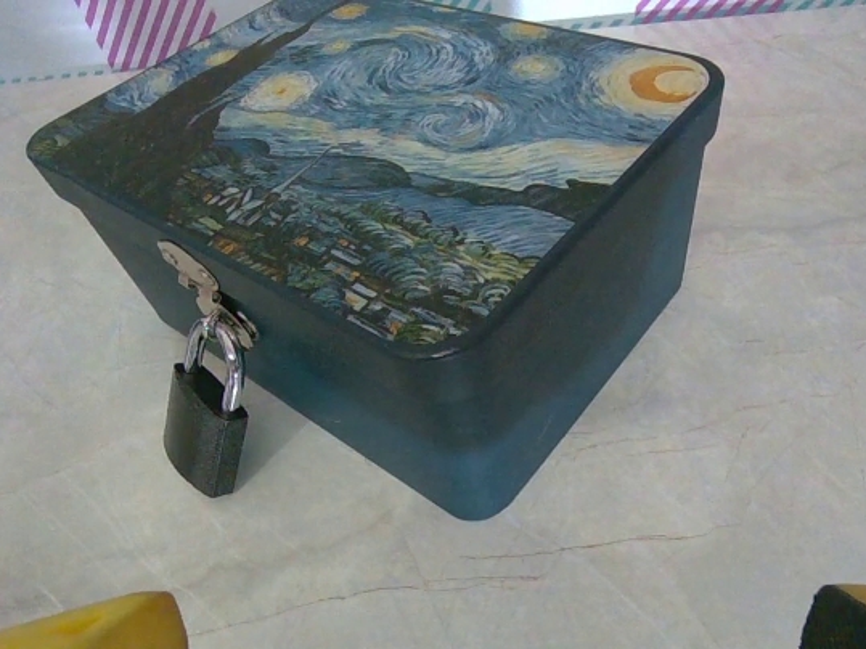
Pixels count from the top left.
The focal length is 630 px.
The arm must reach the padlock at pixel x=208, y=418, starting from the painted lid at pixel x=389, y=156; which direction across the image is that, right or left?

Left

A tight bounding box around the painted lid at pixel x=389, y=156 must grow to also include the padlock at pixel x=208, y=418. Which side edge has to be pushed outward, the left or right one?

Left

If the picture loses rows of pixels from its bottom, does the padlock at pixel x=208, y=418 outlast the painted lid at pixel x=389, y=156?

No

